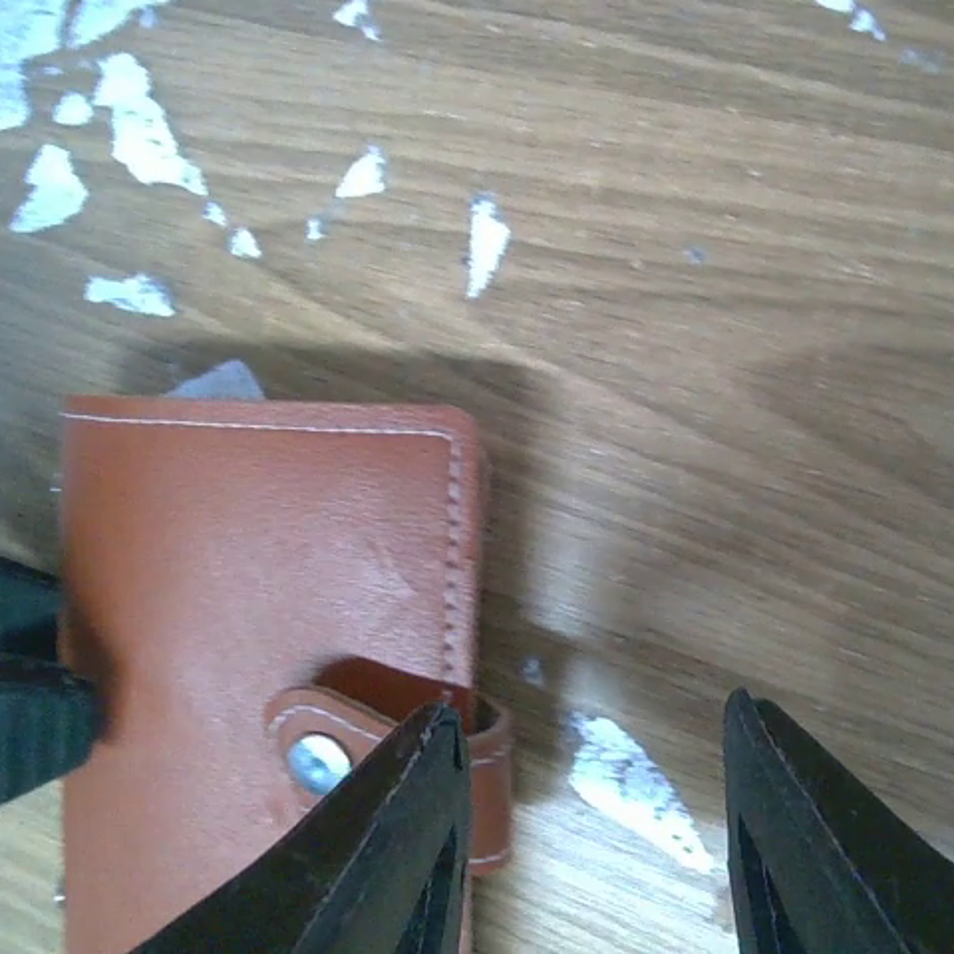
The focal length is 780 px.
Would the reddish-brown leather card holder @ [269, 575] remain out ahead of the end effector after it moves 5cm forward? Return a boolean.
False
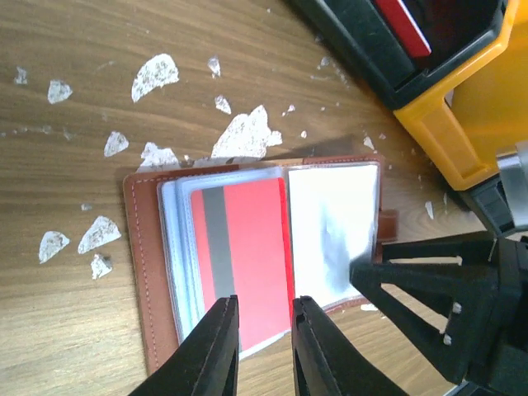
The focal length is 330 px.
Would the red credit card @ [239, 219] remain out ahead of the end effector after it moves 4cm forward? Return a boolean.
True
